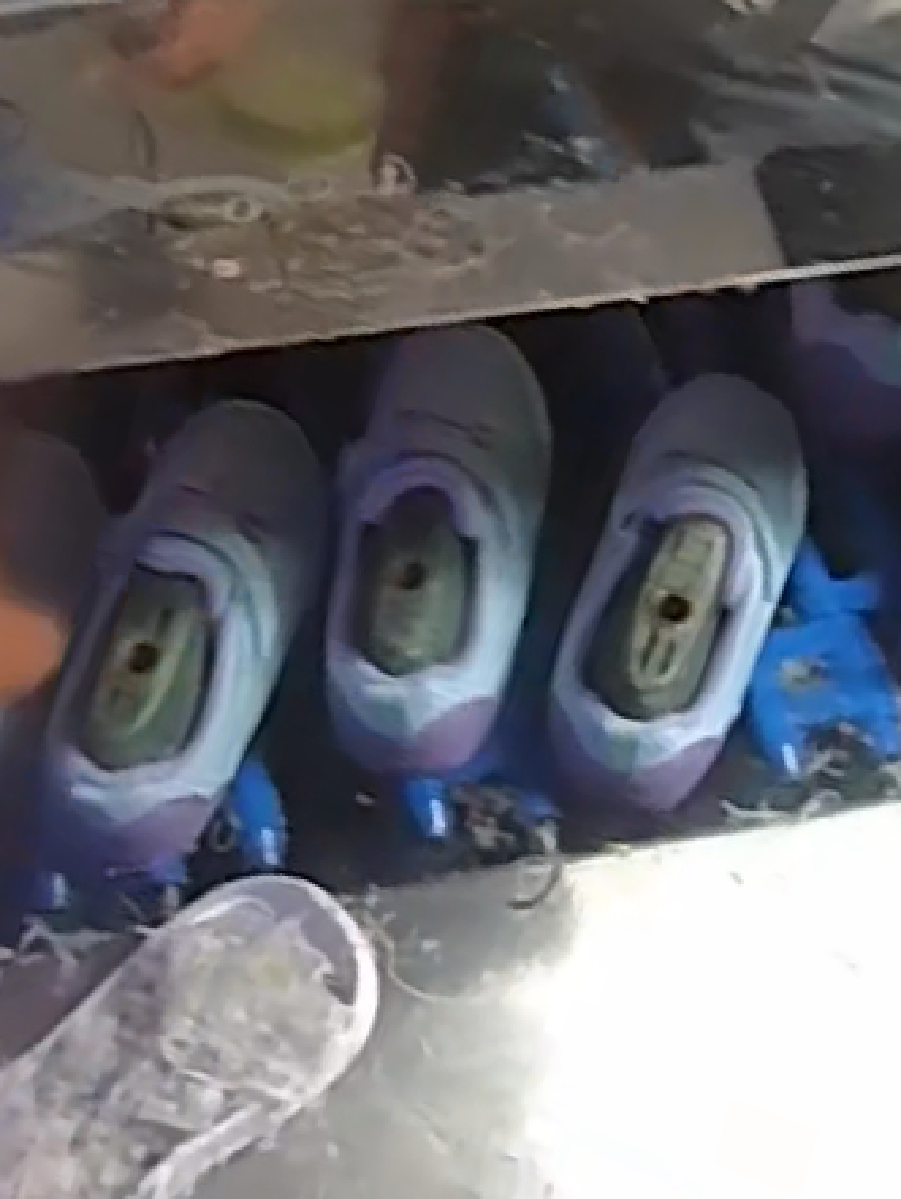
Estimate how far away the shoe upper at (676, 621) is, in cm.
57.4
